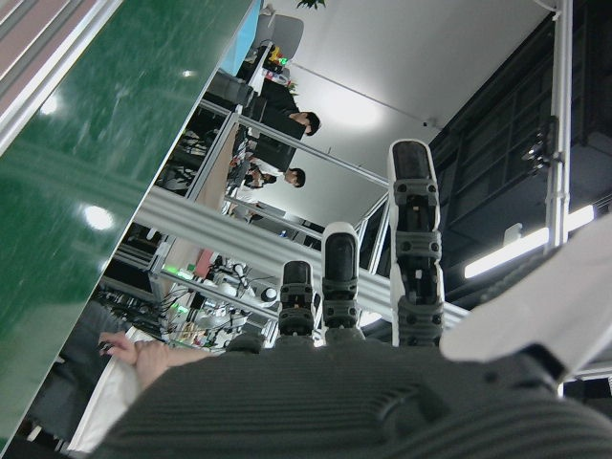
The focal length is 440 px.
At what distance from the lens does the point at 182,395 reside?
3.44 inches

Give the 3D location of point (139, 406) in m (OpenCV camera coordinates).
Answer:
(-0.033, 0.034, 0.087)

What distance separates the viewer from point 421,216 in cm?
17.6

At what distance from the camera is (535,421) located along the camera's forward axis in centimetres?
6.8

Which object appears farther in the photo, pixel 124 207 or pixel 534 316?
pixel 124 207

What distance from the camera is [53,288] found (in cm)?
35.4

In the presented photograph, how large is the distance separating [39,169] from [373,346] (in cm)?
26.4

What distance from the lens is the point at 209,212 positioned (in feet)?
2.325

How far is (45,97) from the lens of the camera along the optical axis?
26.0 cm

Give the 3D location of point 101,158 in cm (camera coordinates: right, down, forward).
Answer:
(-16.7, -6.1, 35.9)

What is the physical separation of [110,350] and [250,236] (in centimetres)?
70.9

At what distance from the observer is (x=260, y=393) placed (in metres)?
0.086

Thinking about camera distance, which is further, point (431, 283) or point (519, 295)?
point (431, 283)

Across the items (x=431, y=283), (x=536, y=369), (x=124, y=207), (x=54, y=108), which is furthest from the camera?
(x=124, y=207)

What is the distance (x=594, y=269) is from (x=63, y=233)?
35.3 cm

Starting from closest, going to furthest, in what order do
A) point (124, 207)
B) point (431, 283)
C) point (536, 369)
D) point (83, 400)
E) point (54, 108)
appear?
point (536, 369) → point (431, 283) → point (54, 108) → point (124, 207) → point (83, 400)

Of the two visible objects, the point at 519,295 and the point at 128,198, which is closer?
the point at 519,295

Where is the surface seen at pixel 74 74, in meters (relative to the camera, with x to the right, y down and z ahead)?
(-0.148, -0.100, 0.280)

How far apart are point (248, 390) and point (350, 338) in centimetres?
13.1

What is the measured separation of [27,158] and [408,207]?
0.225 metres

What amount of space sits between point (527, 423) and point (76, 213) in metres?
0.355

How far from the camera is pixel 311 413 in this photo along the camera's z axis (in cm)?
8.1

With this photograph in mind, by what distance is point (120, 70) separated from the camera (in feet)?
1.108
